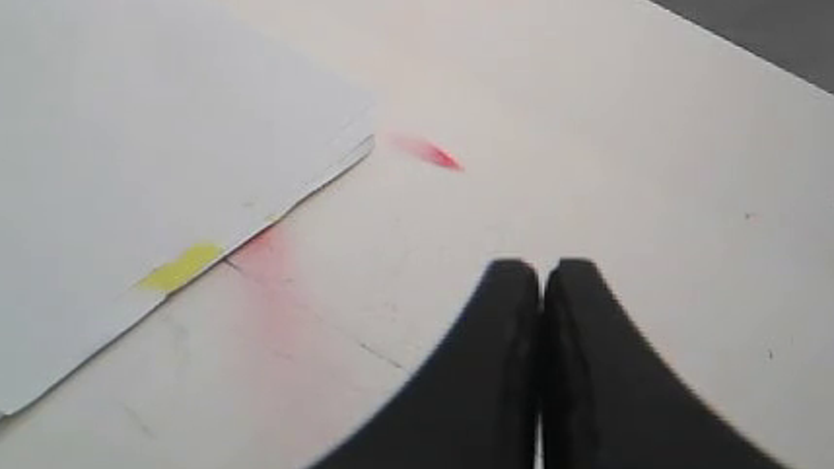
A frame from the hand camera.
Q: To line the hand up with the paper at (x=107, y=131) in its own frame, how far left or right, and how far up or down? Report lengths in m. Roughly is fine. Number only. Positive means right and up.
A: [-0.16, -0.07]
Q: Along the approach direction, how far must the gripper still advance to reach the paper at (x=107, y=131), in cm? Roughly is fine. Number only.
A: 25
